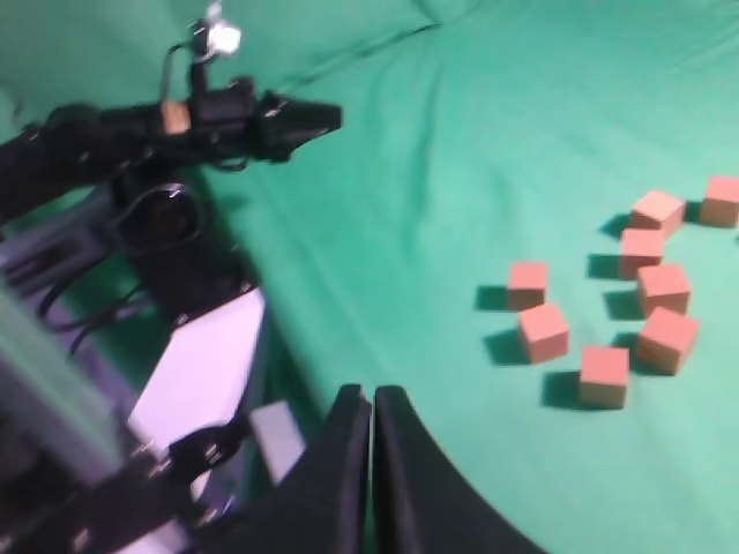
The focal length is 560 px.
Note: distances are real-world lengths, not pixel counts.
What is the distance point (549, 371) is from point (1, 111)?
0.753 meters

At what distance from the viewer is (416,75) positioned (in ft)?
2.829

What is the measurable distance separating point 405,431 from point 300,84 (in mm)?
923

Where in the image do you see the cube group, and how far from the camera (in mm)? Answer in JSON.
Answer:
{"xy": [603, 376], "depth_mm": 396}

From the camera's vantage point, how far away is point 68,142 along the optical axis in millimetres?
472

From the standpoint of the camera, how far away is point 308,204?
67.8 centimetres

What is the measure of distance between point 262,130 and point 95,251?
196 mm

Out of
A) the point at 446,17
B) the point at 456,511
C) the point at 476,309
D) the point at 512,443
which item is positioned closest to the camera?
the point at 456,511

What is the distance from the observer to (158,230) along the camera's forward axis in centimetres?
52.7

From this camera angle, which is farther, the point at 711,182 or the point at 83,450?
the point at 711,182

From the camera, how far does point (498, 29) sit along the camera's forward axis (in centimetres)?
90.9

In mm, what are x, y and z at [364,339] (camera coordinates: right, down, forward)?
(-7, 74, 502)

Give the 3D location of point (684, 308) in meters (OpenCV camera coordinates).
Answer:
(0.239, 0.040, 0.438)

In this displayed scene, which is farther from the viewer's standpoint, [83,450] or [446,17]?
[446,17]

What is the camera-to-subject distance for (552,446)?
0.392 meters

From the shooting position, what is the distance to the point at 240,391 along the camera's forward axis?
0.565 meters

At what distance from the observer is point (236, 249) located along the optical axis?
625 millimetres

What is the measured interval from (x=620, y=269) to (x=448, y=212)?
7.21 inches
